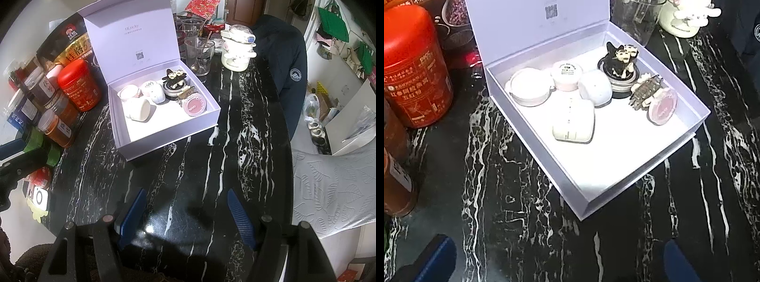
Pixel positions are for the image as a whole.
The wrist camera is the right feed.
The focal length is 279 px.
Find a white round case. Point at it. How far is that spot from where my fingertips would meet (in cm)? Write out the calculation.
Where the fingertips would meet: at (562, 230), depth: about 13.1 cm
White round case: at (596, 87), depth: about 33.9 cm
Forward = object depth - fingertip depth = 33.9 - 13.1 = 20.8 cm
Right of the fingertips: about 4.2 cm
Down from the fingertips: about -12.2 cm
Total distance = sqrt(forward^2 + right^2 + down^2) = sqrt(20.8^2 + 4.2^2 + (-12.2)^2) = 24.5 cm
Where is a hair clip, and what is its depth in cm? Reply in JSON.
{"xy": [645, 89], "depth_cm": 35.2}
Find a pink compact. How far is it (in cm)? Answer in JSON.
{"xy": [663, 105], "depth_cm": 34.7}
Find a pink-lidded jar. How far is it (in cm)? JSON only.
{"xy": [566, 76], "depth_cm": 37.0}
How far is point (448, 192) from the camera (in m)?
0.310
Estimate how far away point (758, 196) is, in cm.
33.4
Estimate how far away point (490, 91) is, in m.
0.362
